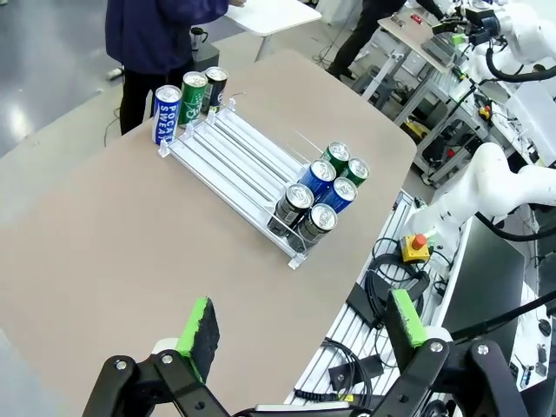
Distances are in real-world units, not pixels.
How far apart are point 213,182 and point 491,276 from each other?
988 mm

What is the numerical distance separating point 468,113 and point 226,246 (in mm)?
1920

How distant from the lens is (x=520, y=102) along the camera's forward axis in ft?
5.925

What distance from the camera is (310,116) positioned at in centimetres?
87.9

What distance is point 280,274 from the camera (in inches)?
23.76

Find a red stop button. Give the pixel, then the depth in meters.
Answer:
(419, 241), 0.862 meters

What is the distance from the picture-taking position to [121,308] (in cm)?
46.6

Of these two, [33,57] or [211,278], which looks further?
[33,57]

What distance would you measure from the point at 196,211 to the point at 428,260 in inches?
29.05

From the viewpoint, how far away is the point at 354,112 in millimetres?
980

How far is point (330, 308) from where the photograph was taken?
23.84 inches

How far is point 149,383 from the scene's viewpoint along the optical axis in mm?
87

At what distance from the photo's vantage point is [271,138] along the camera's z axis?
0.778 meters

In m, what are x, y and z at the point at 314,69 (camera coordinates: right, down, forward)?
(0.131, -0.510, 1.038)

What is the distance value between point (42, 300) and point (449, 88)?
7.534 feet

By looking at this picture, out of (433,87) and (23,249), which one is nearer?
(23,249)

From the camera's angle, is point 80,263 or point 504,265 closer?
point 80,263

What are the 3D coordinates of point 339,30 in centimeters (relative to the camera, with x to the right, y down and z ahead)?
(76.1, -223.3, 338.1)
